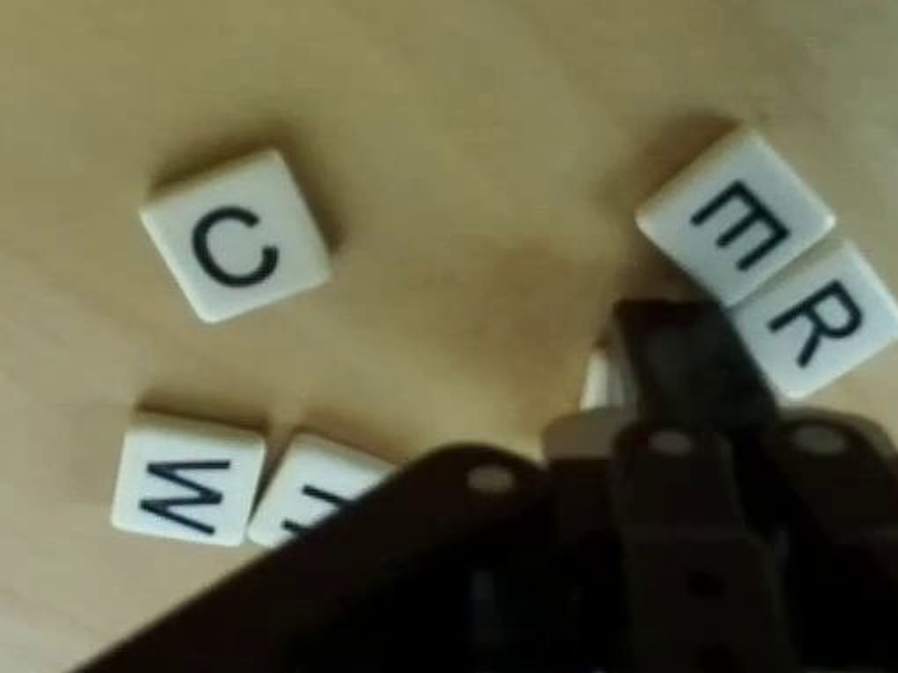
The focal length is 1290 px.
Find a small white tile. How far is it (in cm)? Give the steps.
Location: (738, 217)
Opposite edges: (681, 269), (791, 167)
Size in the image = √((791 - 681)² + (269 - 167)²) = 150 px
Actual size ≈ 1.9 cm
Depth = focal length × actual size / size in the image = 1290 × 1.9 / 150 = 16.3 cm
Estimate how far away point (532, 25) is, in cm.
15.2
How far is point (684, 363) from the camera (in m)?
0.15
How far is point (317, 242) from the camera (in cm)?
16.3
